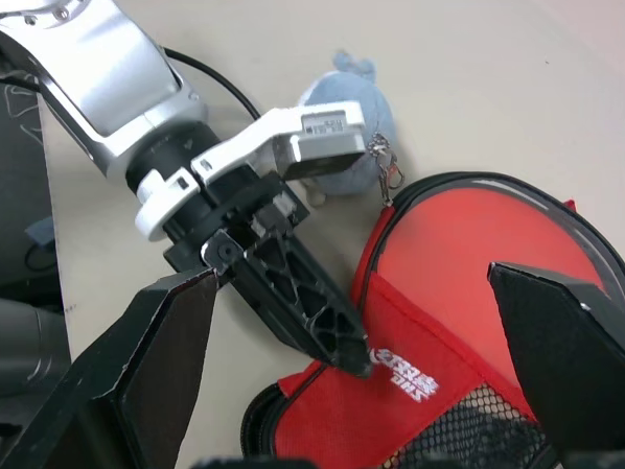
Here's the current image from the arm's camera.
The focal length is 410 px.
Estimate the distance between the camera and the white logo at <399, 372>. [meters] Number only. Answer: 0.210
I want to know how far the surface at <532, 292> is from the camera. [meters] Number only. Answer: 0.084
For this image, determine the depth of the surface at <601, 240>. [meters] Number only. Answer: 0.285
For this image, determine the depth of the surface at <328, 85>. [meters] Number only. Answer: 0.263
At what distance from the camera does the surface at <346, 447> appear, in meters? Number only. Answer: 0.190
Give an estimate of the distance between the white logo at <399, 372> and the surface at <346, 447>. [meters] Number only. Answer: 0.045
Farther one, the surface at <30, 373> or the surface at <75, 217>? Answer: surface at <30, 373>
